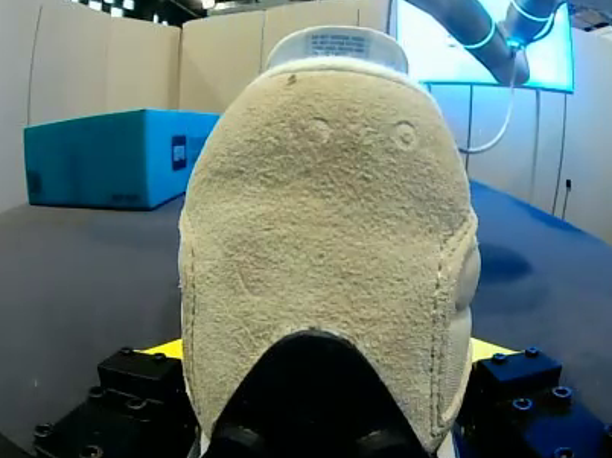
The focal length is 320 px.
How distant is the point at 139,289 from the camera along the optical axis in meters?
0.213

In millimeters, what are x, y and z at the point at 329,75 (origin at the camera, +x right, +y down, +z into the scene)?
(4, -31, 60)

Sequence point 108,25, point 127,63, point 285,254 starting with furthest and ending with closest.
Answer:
point 127,63, point 108,25, point 285,254

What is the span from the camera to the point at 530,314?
0.586 ft

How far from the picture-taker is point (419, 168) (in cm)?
6.2

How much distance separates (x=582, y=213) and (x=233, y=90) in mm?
3036

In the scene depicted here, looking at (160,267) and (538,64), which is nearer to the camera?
(160,267)

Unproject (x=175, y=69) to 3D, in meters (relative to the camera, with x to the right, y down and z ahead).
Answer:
(-1.219, -1.431, 2.512)

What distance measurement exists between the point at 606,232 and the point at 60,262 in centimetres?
315.7

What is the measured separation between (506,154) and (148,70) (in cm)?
292.7

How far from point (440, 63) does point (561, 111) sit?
3.793 ft

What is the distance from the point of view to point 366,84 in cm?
6.0

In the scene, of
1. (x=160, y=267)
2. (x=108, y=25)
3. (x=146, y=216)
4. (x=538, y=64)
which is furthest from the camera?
(x=108, y=25)

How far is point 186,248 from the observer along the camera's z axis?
0.220 feet

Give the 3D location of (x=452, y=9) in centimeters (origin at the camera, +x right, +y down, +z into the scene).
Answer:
(23.2, -35.5, 39.2)

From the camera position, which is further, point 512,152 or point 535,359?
point 512,152

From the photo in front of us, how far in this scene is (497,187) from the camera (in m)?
2.025

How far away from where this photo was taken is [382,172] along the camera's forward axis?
61 mm

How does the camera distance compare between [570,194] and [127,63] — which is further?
[127,63]

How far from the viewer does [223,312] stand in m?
0.062

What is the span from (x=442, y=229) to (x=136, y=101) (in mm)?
2813

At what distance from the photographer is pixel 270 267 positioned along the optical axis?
6.1cm

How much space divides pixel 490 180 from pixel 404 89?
2375 millimetres
